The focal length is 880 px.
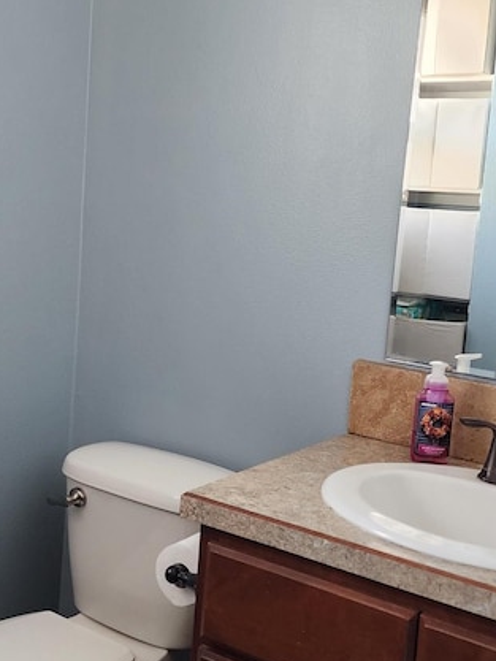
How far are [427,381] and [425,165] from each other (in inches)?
16.3

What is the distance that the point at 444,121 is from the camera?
1645 millimetres

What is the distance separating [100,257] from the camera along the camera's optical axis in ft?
7.05

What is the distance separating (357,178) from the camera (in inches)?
68.9

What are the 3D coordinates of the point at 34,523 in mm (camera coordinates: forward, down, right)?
(2161, 472, -524)

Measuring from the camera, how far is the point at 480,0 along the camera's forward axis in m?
1.59

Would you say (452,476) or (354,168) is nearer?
(452,476)

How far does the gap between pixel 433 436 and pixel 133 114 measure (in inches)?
41.1

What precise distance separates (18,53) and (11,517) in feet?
3.54

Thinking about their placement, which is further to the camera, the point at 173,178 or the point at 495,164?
the point at 173,178

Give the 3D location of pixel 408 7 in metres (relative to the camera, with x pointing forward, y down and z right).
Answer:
(1.67, -0.62, 0.31)

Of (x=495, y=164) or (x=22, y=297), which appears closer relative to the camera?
(x=495, y=164)

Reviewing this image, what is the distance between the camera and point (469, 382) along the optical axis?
1636 mm

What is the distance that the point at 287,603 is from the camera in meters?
1.24

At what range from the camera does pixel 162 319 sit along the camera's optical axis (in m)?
2.06

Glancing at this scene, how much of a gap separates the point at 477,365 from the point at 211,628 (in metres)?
0.70

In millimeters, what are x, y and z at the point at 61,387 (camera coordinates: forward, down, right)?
(2200, 142, -468)

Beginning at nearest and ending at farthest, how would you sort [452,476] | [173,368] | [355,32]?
1. [452,476]
2. [355,32]
3. [173,368]

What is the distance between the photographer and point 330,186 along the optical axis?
5.86 feet

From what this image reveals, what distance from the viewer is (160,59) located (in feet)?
6.56

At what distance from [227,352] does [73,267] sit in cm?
49

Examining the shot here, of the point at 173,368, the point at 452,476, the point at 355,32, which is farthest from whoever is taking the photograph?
the point at 173,368

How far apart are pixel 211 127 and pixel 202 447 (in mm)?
722
